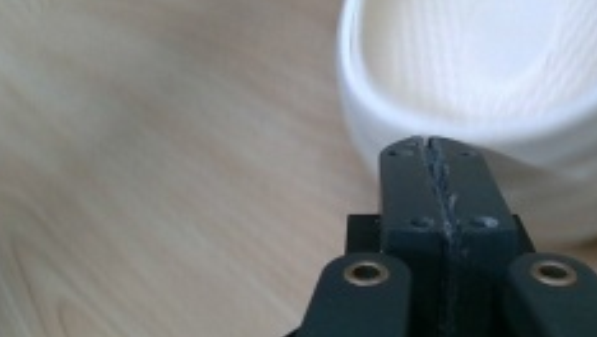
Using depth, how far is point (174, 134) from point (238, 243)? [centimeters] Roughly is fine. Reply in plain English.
Between point (174, 134) and point (238, 243), the distance is 7 centimetres.
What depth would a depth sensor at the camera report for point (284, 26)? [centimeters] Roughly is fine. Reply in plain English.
The photo places point (284, 26) at a depth of 24 centimetres.
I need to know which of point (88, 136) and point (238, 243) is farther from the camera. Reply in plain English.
Of point (88, 136) and point (238, 243), the one with the larger depth is point (88, 136).
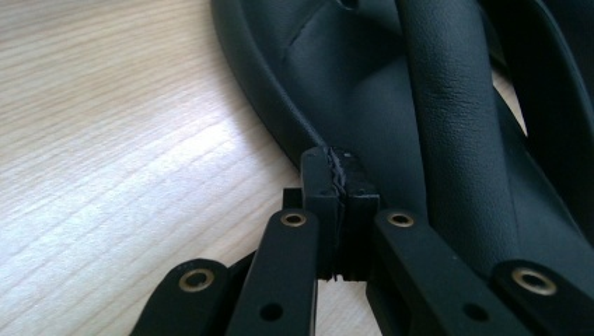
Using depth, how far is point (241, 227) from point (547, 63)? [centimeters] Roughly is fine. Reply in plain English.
Between point (241, 227) and point (547, 63), the distance is 18 centimetres.
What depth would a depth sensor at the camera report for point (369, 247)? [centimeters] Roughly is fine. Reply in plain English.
The photo places point (369, 247) at a depth of 8 centimetres.
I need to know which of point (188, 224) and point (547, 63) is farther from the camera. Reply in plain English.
Of point (188, 224) and point (547, 63), the one with the larger depth is point (547, 63).
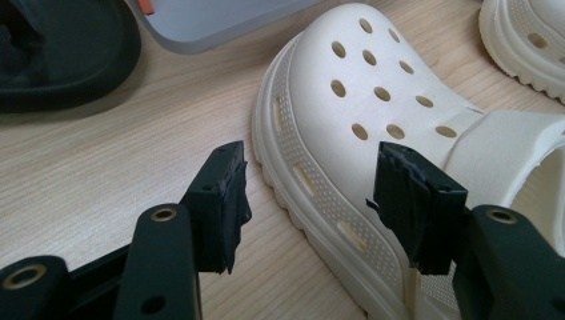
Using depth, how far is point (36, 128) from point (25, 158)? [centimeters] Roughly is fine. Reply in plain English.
Between point (36, 128) and point (25, 158), the distance is 2 centimetres.
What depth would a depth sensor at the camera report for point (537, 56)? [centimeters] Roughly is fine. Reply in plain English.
The photo places point (537, 56) at a depth of 27 centimetres.
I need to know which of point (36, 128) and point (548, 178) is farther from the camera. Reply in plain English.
Of point (36, 128) and point (548, 178), the one with the larger depth is point (36, 128).
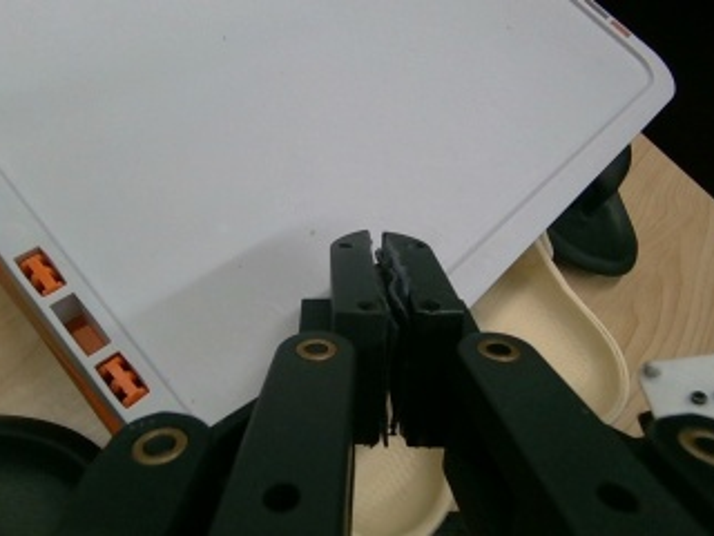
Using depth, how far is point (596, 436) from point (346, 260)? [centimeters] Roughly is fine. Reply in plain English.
Between point (596, 436) and point (346, 260), the distance is 5 centimetres.
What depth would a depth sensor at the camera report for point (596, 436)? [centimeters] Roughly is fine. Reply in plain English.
The photo places point (596, 436) at a depth of 6 centimetres.
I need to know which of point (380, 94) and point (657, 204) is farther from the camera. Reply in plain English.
Of point (380, 94) and point (657, 204), the one with the larger depth is point (657, 204).
